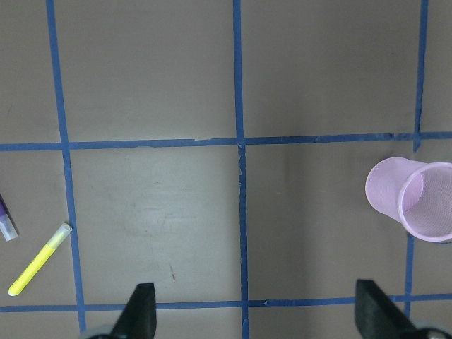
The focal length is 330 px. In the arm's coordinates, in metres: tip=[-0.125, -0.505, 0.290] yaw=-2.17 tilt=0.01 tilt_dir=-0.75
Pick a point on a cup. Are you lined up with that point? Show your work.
Cup: pixel (413, 200)
Spot straight below the gripper: (238, 188)
Error right in the picture ≈ 0.242 m
Error up in the picture ≈ -0.020 m
Picture right, in the arm's axes = (cos(yaw), sin(yaw)) = (cos(-2.17), sin(-2.17)) = (-0.564, -0.826)
Picture up, in the arm's axes = (-sin(yaw), cos(yaw)) = (0.826, -0.564)
Move = error right × picture right + error up × picture up = 0.242 × (-0.564, -0.826) + (-0.020) × (0.826, -0.564) = (-0.153, -0.189) m
New position = tip + move = (-0.125, -0.505) + (-0.153, -0.189) = (-0.278, -0.694) m
Distance to move = √((-0.153)² + (-0.189)²) = 0.243 m
Lined up (within 0.02 m)? 0.243 ≥ 0.02, so no
